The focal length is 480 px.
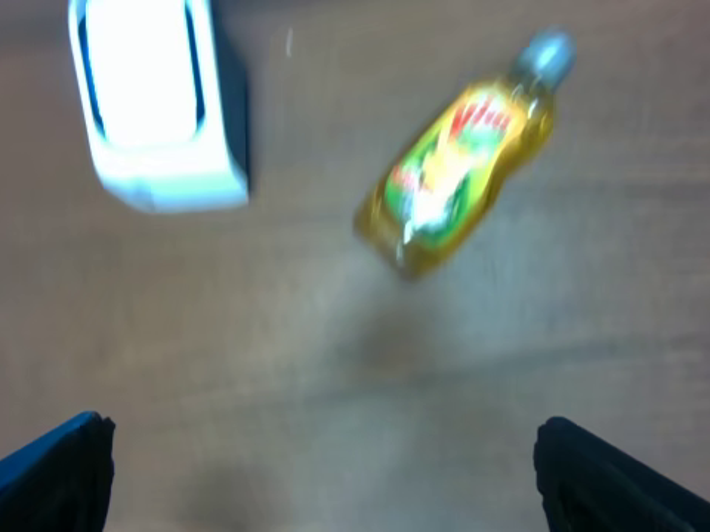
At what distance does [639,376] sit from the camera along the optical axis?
293 mm

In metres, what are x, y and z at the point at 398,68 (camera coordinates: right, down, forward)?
(0.030, -0.137, 0.333)

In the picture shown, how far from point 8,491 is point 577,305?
302 millimetres

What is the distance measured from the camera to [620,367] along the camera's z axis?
0.966ft

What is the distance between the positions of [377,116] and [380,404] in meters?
0.19

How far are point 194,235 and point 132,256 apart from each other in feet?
0.17

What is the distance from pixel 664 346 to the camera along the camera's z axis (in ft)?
0.96

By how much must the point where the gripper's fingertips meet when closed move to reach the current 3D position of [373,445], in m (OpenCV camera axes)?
(0.016, 0.082, 0.215)

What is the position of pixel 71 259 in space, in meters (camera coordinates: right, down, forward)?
(-0.216, -0.005, 0.355)

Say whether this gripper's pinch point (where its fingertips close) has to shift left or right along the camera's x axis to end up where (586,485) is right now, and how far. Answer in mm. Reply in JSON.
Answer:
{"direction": "right", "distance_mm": 40}

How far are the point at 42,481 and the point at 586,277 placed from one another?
0.30m

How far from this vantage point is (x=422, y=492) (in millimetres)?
303

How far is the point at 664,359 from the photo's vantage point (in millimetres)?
292

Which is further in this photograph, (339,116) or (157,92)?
(339,116)

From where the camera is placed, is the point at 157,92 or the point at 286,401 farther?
the point at 286,401

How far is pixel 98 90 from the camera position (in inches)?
11.03

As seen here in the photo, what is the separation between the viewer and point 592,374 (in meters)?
0.30

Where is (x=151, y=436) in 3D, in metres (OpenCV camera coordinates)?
(-0.144, 0.121, 0.332)

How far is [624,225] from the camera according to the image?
0.30m

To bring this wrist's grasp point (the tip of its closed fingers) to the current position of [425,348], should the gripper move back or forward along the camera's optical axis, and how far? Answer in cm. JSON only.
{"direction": "forward", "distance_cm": 21.7}

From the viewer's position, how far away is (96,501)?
83 mm

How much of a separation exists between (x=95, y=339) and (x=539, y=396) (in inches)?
12.20

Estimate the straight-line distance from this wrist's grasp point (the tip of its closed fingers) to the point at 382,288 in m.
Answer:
0.23

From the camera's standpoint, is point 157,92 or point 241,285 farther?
point 241,285

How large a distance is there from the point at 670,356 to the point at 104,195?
39.9 centimetres
